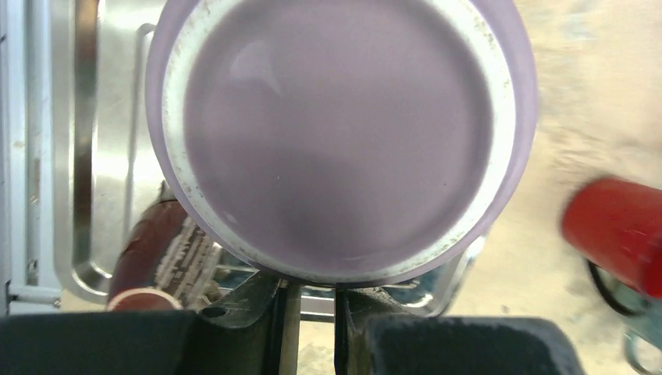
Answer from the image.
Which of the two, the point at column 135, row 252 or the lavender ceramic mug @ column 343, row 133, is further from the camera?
point at column 135, row 252
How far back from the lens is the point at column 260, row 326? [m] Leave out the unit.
0.06
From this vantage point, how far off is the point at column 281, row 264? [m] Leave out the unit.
0.09
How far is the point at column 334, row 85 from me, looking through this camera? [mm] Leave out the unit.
72
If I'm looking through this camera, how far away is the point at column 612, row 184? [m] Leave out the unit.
0.31
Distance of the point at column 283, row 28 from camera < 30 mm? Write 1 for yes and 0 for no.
0
